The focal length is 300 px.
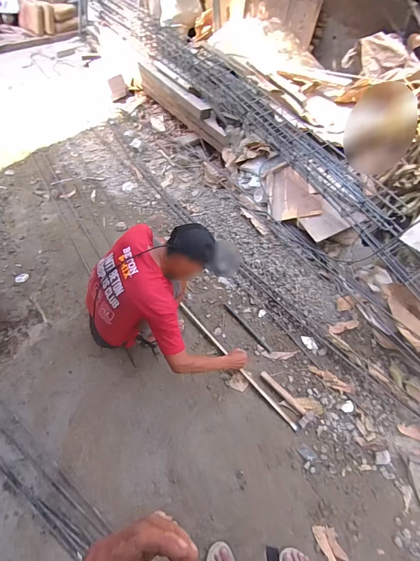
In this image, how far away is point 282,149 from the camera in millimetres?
1952

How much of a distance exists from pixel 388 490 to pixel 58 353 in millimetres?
1678

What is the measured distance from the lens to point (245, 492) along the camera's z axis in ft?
4.119

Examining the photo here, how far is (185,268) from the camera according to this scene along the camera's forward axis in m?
1.215

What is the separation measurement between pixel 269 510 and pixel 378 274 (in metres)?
1.276

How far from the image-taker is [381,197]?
5.108 ft

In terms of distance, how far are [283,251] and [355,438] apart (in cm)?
101.7

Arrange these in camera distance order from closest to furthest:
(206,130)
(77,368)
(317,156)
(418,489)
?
(418,489) < (77,368) < (317,156) < (206,130)

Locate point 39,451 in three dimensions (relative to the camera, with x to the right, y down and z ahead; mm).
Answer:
(-778, 778, 1378)

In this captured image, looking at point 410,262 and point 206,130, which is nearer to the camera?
point 410,262

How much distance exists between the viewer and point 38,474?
4.348 ft

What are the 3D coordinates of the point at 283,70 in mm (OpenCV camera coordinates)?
(566, -1618, 2335)

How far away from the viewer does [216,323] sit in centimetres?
175.4

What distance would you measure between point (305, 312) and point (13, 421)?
1584 millimetres

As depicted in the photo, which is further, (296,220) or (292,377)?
(296,220)

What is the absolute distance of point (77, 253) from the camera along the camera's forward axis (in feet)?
6.961

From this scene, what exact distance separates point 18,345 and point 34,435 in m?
0.549

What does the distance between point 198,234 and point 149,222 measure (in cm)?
119.1

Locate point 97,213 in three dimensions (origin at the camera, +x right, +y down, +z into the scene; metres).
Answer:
(-0.894, -0.536, 2.409)

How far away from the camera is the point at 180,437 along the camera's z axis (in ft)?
4.571

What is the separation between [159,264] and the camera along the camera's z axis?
1.223m

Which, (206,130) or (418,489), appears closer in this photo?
(418,489)

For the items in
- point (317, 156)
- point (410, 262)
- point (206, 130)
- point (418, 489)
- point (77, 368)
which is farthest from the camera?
point (206, 130)
